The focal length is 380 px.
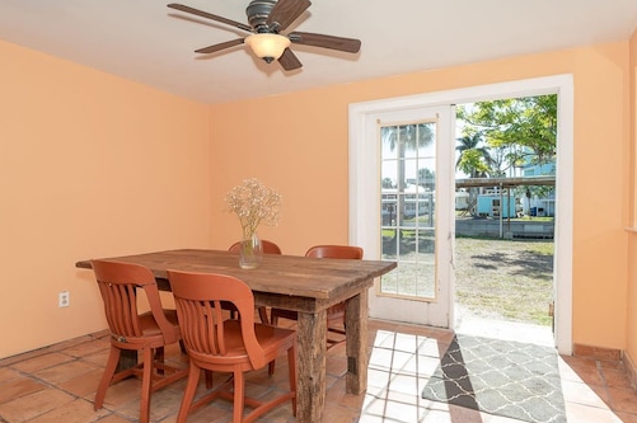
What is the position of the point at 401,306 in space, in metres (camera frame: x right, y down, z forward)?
(0.85, 0.97, 3.83)

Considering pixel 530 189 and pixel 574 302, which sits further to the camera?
pixel 530 189

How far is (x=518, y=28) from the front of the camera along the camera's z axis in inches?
102

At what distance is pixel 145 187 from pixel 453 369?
11.4 feet

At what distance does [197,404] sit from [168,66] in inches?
114

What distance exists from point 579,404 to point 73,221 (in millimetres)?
4160

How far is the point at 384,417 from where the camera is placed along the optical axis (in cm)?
215

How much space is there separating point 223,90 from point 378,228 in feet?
7.49

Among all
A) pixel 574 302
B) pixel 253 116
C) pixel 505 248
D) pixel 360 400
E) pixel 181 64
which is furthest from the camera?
pixel 505 248

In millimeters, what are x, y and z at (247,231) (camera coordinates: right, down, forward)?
(-458, 133, 2556)

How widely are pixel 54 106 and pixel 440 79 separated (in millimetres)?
3406

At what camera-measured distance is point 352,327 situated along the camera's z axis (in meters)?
2.36

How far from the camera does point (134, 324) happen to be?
218 centimetres

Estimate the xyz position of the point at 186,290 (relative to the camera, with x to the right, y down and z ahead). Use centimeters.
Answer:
(-61, 37, 185)

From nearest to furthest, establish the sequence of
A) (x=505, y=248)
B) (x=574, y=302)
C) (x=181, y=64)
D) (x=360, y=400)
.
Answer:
(x=360, y=400)
(x=574, y=302)
(x=181, y=64)
(x=505, y=248)

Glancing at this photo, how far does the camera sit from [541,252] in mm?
8339

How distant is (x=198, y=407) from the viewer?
2147 mm

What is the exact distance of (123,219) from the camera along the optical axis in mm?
4014

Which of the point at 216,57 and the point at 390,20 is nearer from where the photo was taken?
the point at 390,20

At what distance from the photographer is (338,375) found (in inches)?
107

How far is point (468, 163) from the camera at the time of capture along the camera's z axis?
983cm

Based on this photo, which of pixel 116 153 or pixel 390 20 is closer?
pixel 390 20

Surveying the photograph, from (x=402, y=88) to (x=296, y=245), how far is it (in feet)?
6.61
